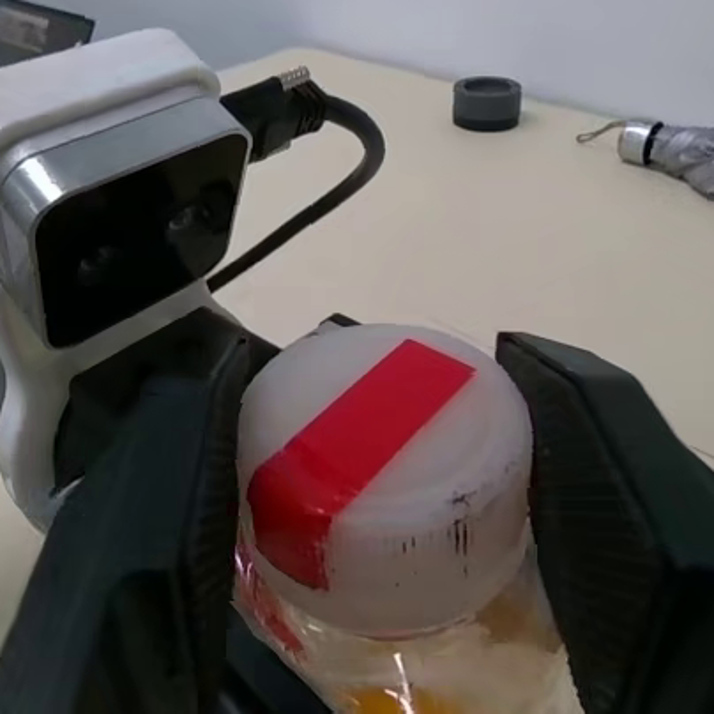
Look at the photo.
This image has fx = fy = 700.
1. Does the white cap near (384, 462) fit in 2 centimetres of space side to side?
Nope.
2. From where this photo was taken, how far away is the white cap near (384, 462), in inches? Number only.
3.3
